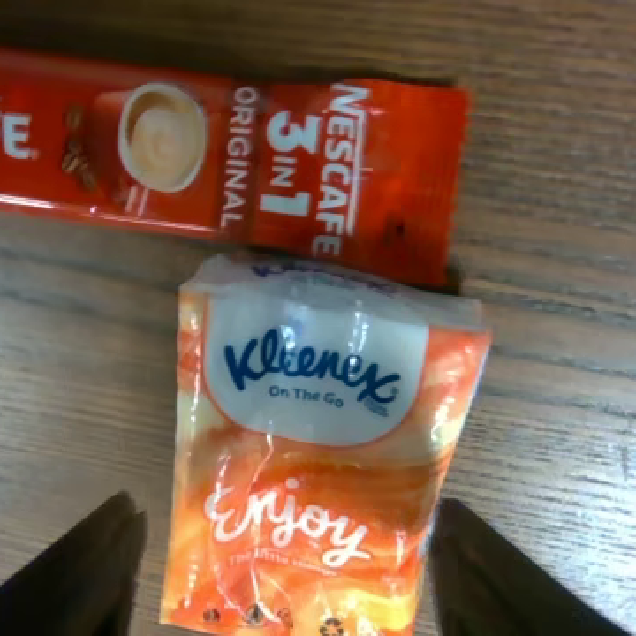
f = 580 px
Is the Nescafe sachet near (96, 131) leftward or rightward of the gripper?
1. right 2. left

2

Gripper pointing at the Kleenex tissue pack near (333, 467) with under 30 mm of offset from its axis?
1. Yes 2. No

1

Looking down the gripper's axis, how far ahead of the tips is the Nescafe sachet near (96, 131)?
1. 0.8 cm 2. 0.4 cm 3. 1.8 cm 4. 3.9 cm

4

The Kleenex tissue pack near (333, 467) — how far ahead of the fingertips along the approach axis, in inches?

0.3 in

